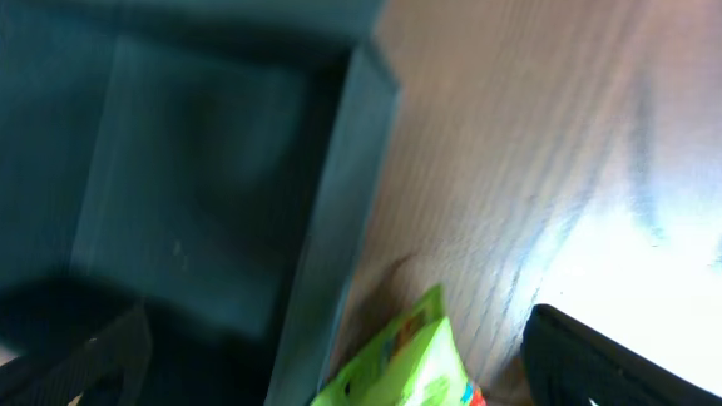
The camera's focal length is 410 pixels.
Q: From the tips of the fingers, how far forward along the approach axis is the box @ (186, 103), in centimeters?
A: 18.5 cm
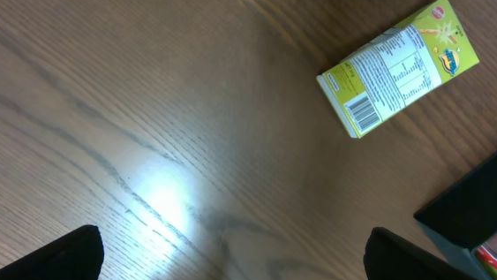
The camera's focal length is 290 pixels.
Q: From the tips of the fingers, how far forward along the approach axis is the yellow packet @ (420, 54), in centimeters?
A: 22.6 cm
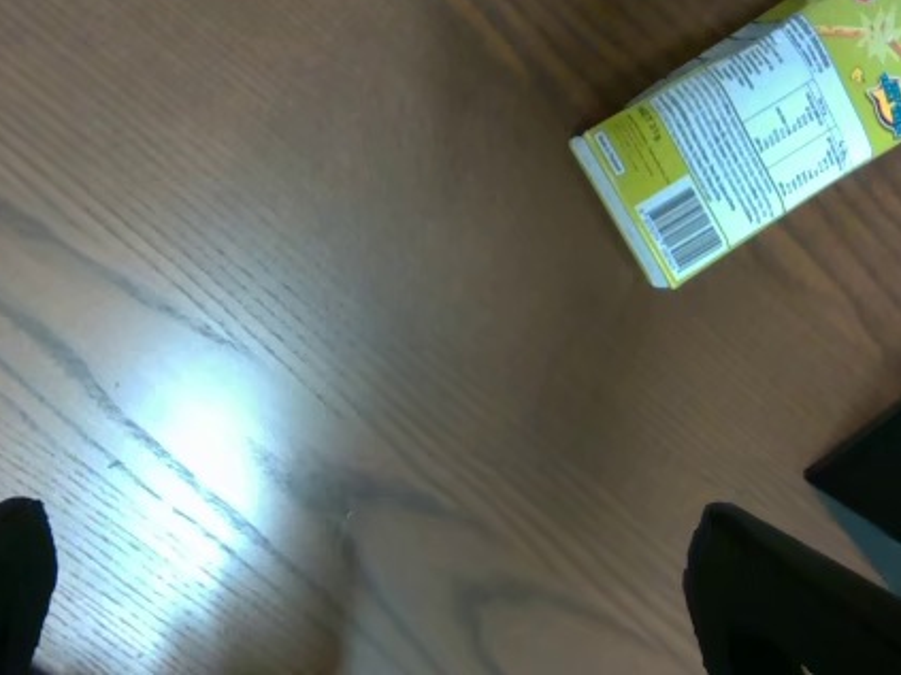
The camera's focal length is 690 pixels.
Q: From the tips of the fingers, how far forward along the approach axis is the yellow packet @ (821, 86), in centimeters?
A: 22.6 cm
